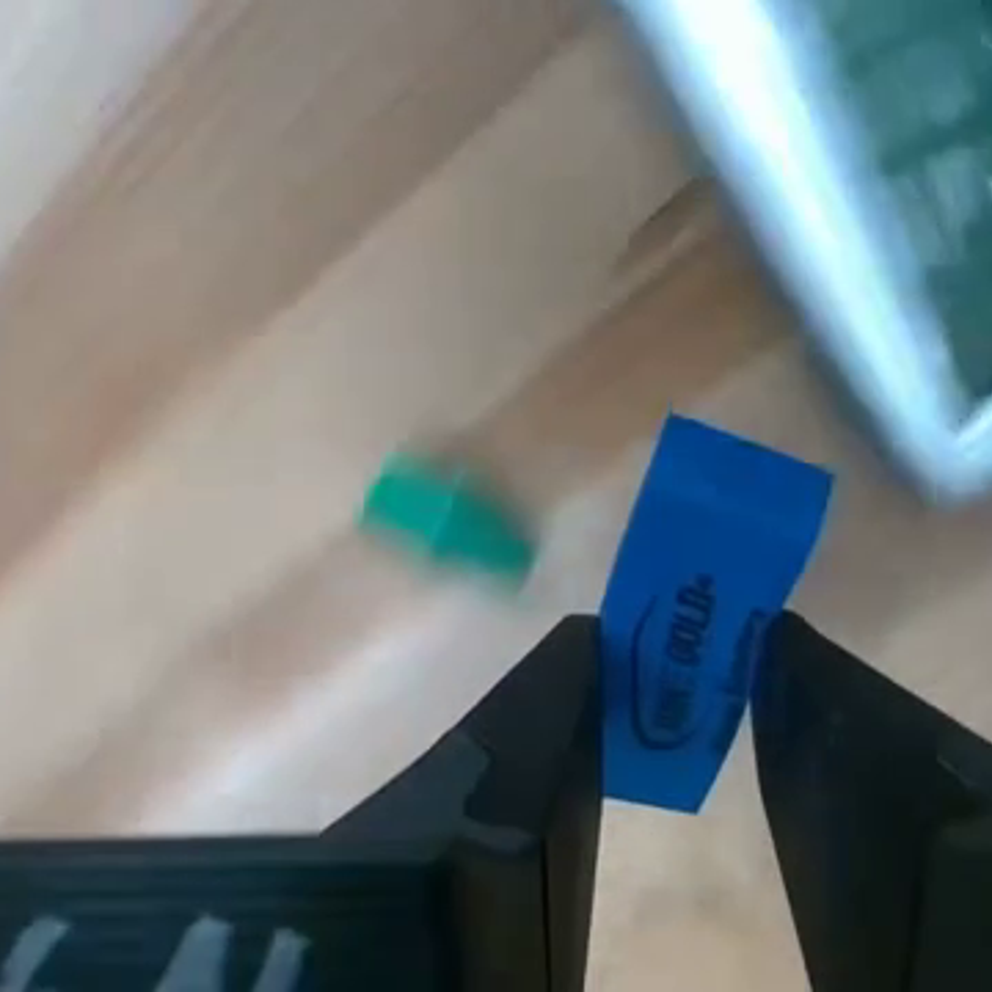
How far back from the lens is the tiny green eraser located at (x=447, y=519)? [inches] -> The tiny green eraser located at (x=447, y=519) is at a depth of 4.9 in.
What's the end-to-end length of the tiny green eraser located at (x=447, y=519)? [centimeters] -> The maximum extent of the tiny green eraser located at (x=447, y=519) is roughly 2.5 cm.
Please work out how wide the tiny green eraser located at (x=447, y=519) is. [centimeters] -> The true width of the tiny green eraser located at (x=447, y=519) is 1.4 cm.
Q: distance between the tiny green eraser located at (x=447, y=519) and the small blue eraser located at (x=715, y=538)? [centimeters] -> The distance separating the tiny green eraser located at (x=447, y=519) and the small blue eraser located at (x=715, y=538) is roughly 4.4 cm.
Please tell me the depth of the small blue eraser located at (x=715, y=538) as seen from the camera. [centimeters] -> Relative to the camera, the small blue eraser located at (x=715, y=538) sits at a depth of 9.6 cm.
